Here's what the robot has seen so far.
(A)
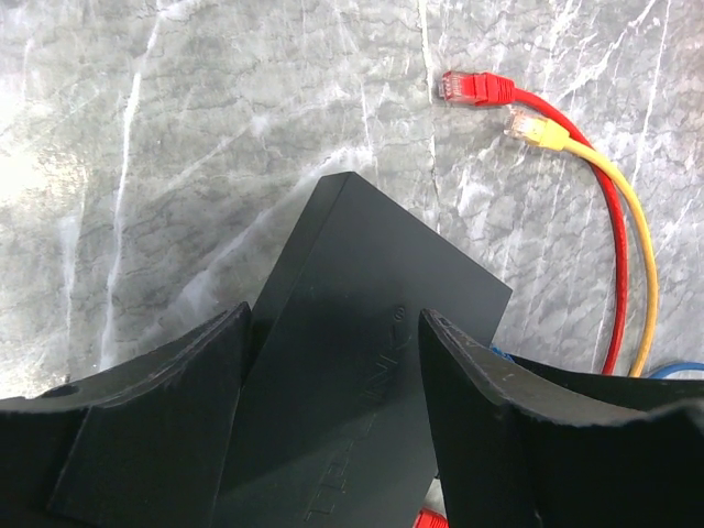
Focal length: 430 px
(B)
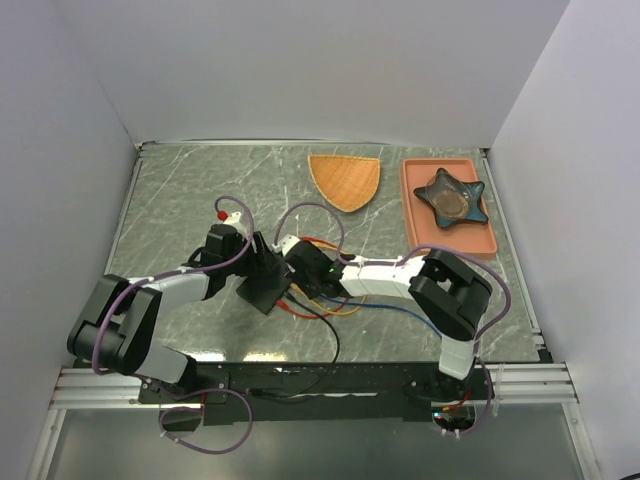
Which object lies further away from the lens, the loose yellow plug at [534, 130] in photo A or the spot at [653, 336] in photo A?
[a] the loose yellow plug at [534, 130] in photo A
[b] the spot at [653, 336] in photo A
b
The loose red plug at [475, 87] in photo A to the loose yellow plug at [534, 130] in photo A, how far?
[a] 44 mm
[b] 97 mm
a
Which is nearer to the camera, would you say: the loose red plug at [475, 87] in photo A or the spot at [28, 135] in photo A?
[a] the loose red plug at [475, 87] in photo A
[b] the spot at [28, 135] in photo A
b
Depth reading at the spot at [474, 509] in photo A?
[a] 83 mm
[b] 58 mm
a
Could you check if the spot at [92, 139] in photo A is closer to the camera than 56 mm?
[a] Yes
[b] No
b
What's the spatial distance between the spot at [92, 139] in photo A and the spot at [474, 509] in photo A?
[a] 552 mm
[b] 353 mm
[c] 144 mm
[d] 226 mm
c
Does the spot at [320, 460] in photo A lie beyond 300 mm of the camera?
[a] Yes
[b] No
b
